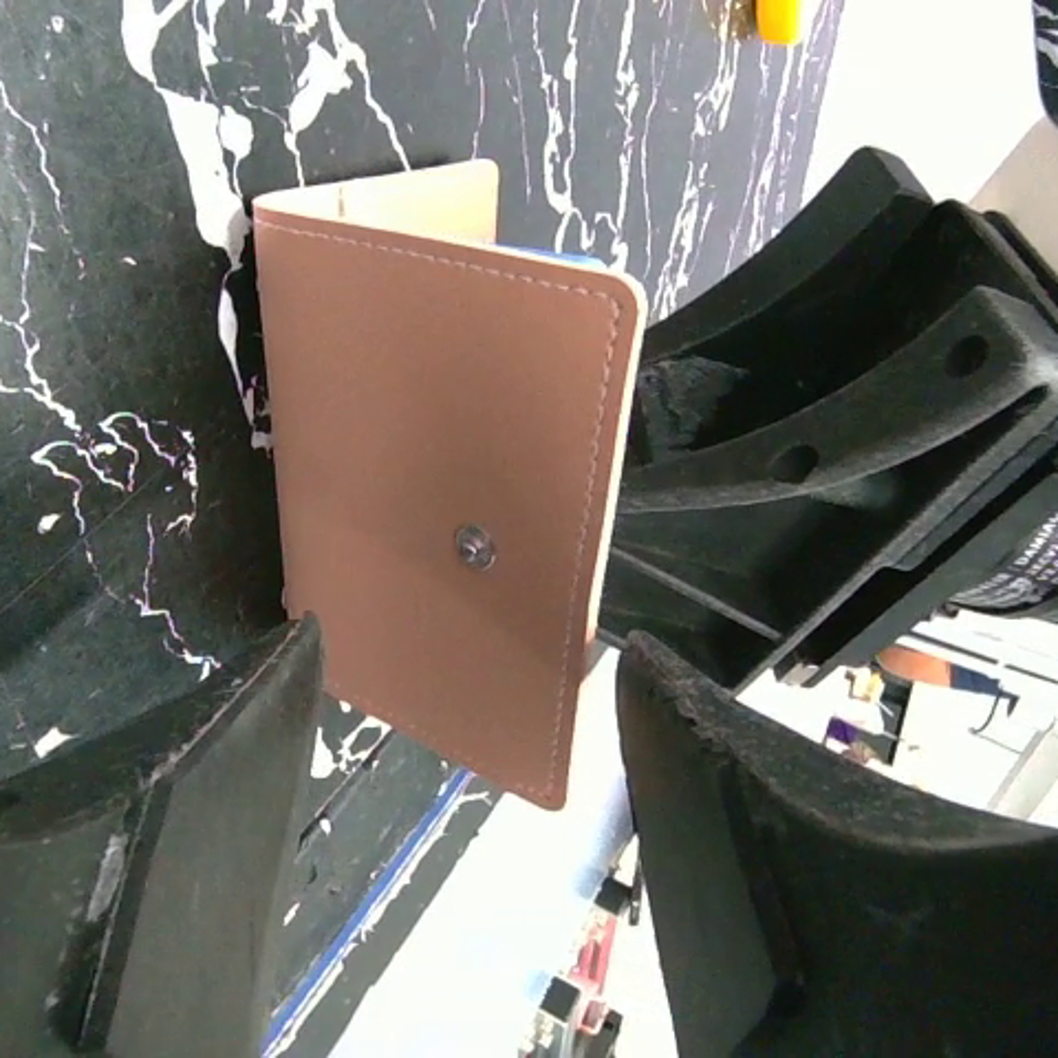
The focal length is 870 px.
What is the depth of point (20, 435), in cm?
13.1
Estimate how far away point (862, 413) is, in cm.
15.2
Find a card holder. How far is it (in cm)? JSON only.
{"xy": [450, 369], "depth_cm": 14.1}
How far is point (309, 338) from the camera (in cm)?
15.6
